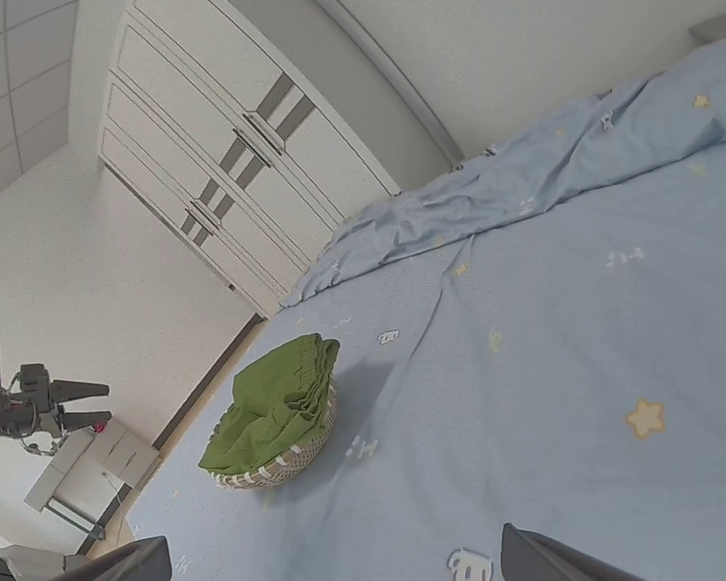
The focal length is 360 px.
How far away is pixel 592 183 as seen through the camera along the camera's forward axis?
0.581 metres

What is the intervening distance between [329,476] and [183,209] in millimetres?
2207

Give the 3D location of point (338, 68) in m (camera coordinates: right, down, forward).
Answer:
(-0.086, -0.935, 1.434)

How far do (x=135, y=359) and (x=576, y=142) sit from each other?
3.520 metres

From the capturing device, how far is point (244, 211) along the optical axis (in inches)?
76.72

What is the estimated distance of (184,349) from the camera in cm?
321.9

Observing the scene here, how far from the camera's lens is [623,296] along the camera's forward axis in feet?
1.220

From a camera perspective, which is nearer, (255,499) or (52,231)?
(255,499)

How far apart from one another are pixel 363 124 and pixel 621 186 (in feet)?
3.567

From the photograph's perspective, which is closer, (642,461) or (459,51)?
(642,461)

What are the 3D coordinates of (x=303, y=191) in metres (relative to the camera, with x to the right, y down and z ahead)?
(-0.271, -0.469, 1.682)

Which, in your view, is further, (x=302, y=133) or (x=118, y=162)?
(x=118, y=162)

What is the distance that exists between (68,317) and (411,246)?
10.819 ft

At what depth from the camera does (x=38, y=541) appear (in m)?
1.888

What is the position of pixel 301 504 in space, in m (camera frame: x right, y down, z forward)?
(-0.082, 0.294, 0.434)

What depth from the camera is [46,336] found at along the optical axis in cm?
249.3

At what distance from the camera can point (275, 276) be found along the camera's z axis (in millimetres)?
2271

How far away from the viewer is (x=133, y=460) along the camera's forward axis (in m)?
2.559

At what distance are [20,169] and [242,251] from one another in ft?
9.148

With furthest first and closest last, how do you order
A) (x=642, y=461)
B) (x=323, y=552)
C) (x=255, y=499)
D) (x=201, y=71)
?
(x=201, y=71) > (x=255, y=499) > (x=323, y=552) > (x=642, y=461)

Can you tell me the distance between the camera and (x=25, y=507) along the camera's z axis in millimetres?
1932

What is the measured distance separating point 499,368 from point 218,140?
1732 millimetres

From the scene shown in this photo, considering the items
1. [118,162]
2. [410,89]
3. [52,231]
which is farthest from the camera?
[52,231]
